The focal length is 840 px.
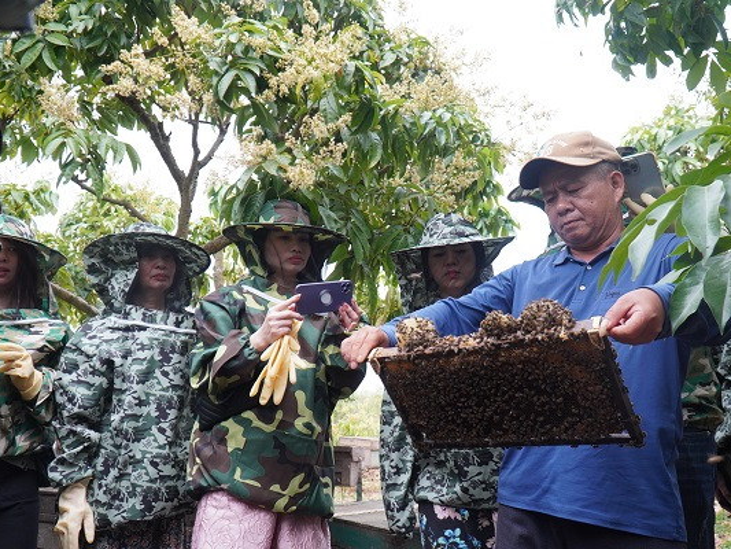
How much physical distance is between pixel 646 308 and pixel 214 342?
233 centimetres

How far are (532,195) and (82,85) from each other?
3333 mm

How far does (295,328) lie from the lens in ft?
13.3

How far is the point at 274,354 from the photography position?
3.86 m

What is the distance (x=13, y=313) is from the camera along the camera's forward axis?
488 centimetres

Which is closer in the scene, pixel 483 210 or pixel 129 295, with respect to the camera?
pixel 129 295

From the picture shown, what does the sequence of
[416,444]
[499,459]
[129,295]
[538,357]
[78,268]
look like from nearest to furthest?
[538,357], [416,444], [499,459], [129,295], [78,268]

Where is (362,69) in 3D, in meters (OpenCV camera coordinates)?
(-0.02, -1.20, 4.92)

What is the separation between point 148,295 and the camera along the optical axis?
17.4 feet

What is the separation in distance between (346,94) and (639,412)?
283cm

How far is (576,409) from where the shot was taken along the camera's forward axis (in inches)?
109

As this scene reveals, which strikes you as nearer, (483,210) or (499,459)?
(499,459)

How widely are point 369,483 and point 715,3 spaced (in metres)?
12.2

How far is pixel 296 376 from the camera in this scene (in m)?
4.18

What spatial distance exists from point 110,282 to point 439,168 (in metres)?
2.23

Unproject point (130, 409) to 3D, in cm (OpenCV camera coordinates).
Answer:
(-132, 76, 472)

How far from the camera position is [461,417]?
3024 millimetres

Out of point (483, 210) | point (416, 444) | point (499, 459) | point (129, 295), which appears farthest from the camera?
point (483, 210)

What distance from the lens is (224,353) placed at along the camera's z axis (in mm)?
4011

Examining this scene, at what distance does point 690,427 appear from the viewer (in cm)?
445

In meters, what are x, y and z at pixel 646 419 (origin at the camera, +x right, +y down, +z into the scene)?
(0.96, 0.49, 2.88)

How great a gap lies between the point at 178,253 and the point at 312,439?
177cm

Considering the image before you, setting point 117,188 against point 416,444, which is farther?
point 117,188
